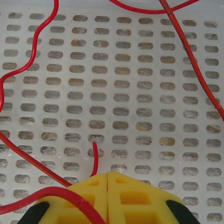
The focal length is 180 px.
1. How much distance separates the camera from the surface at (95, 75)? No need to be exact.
12 cm.
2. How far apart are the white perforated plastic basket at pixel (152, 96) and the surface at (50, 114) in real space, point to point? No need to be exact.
7 cm.
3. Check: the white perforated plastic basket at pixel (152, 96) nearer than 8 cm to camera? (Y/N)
N.
